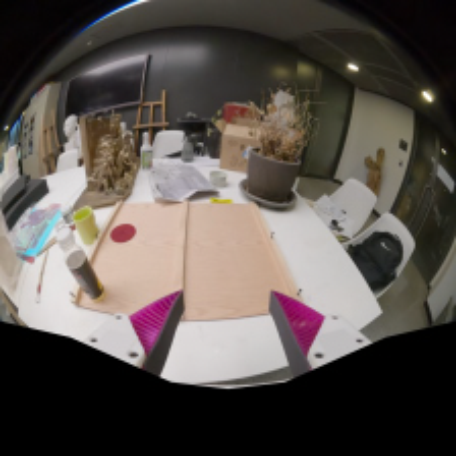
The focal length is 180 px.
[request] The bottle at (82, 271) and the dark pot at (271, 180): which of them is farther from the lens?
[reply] As for the bottle at (82, 271) and the dark pot at (271, 180), the farther away is the dark pot.
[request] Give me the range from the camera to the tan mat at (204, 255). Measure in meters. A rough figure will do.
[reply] The camera is separated from the tan mat at (204, 255) by 0.48 meters.
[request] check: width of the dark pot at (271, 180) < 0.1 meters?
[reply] no
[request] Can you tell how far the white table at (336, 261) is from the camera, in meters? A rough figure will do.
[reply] The white table at (336, 261) appears at a camera distance of 0.52 meters.
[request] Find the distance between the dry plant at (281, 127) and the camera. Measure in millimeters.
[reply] Relative to the camera, the dry plant at (281, 127) sits at a depth of 648 millimeters.
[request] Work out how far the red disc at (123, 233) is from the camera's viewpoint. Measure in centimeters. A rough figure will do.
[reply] Along the camera's viewing axis, the red disc at (123, 233) is 49 centimeters out.
